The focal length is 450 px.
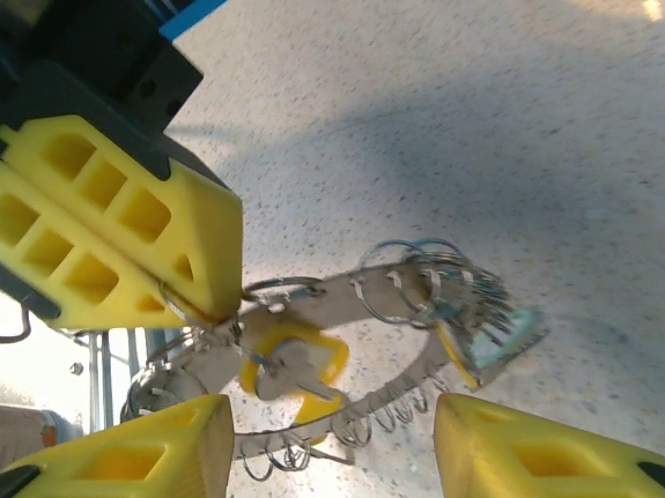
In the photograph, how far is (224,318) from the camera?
113 mm

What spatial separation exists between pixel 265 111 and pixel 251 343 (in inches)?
13.55

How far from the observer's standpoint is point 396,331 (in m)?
0.281

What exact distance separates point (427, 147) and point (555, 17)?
0.132 m

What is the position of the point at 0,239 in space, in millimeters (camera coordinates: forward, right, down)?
(104, -78, -2)

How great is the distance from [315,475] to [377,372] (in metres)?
0.070

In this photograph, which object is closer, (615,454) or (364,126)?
(615,454)

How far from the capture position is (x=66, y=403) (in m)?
0.375

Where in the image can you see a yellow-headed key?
(290, 366)

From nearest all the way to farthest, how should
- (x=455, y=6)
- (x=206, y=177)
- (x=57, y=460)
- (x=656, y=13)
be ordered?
(x=57, y=460) → (x=206, y=177) → (x=656, y=13) → (x=455, y=6)

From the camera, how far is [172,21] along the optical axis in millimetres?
603

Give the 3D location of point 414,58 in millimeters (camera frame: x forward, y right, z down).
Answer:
(370, 67, -156)

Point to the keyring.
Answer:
(400, 297)

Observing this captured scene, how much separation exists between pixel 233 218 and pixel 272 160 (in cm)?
27.7

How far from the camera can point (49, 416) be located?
36.4cm

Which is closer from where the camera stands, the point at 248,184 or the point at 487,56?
the point at 487,56

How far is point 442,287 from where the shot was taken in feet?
0.424

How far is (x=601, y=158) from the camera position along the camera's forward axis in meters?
0.270

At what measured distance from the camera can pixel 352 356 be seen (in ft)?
0.939
